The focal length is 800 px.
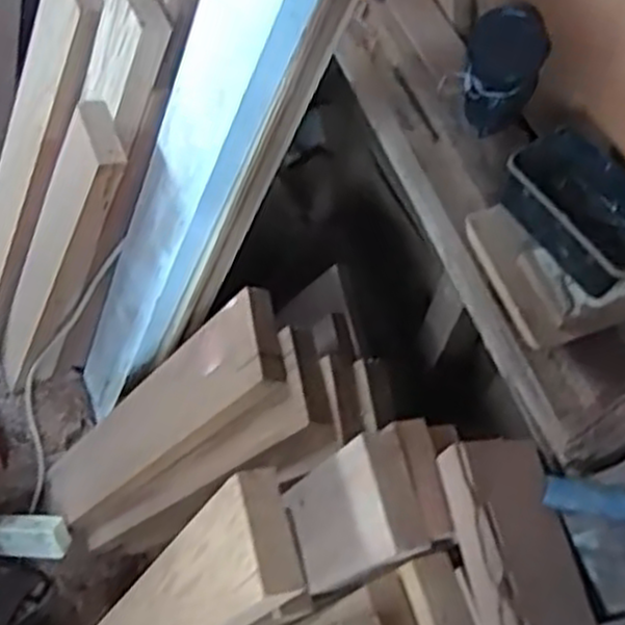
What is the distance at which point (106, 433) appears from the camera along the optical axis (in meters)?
1.185

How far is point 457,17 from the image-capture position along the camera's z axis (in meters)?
0.852

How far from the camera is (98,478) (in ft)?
3.902

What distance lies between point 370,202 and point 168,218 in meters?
0.355

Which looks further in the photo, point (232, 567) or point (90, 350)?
point (90, 350)

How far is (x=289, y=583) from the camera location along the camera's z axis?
0.612m

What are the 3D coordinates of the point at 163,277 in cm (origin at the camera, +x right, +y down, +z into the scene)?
(-19.4, -4.6, 103.1)

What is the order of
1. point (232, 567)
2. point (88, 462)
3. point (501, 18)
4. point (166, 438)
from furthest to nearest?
point (88, 462) > point (166, 438) > point (501, 18) > point (232, 567)

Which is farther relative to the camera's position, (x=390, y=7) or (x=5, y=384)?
(x=5, y=384)

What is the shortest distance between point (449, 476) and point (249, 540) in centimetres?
18.2

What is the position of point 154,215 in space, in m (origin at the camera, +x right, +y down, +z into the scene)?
(-0.199, -0.121, 0.993)

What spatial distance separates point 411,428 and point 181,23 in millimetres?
538

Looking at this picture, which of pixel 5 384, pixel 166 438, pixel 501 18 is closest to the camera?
pixel 501 18

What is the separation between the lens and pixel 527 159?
70.1 centimetres

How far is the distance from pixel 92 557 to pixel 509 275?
33.92 inches

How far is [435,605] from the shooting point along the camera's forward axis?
65.5cm

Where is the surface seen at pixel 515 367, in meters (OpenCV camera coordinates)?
(0.184, 0.050, 0.732)

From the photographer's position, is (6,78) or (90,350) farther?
(90,350)

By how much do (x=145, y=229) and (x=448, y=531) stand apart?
0.571 meters

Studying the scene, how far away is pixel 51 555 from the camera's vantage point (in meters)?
1.211

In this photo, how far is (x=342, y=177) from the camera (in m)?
1.215

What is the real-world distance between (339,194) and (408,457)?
0.605 metres

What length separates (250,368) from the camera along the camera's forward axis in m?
0.866
